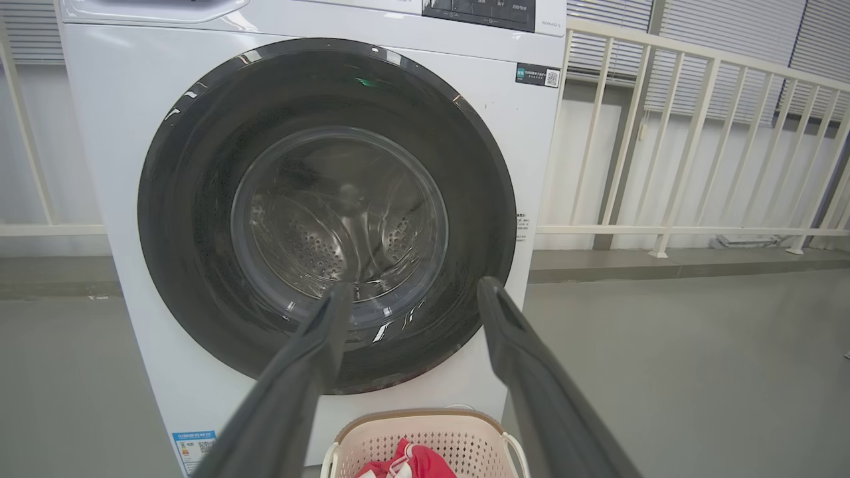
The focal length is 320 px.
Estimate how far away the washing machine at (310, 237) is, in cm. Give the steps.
True size ≈ 58.9 cm
Edges: (109, 237), (532, 237)
Size in pixels = 532 − 109 = 423 px
Depth = focal length × true size ÷ size in pixels = 320 × 58.9 ÷ 423 = 44.6 cm
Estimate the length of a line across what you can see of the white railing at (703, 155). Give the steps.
True size ≈ 87.2 cm
Edges: (692, 234), (720, 51)
Size in pixels = √((720 − 692)² + (234 − 51)²) = 185 px
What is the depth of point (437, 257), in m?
0.51
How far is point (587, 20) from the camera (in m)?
1.38
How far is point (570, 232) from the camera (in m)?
1.63
